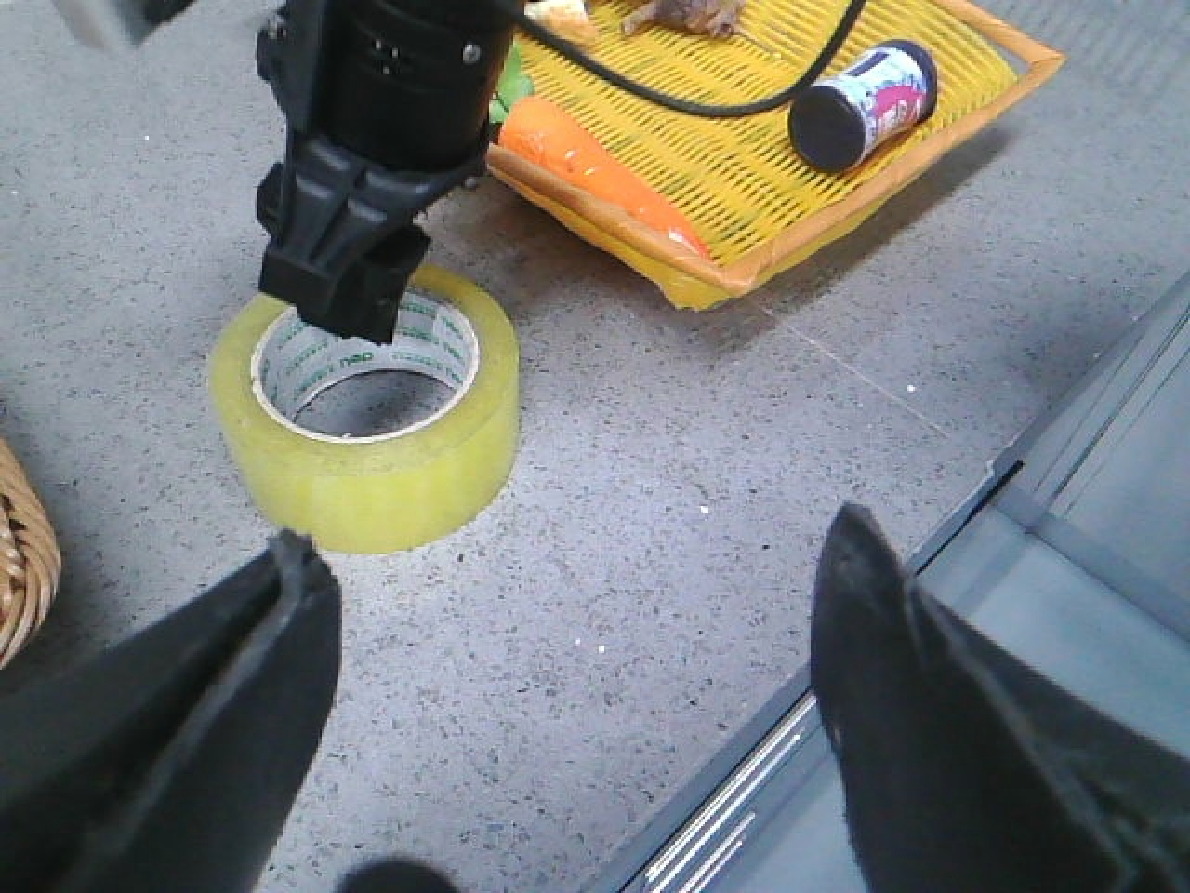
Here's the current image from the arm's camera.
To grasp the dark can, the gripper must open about 41 mm.
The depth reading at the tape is 314 mm.
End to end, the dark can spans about 87 mm.
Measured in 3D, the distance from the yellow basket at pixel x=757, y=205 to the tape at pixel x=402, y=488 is 258 mm.
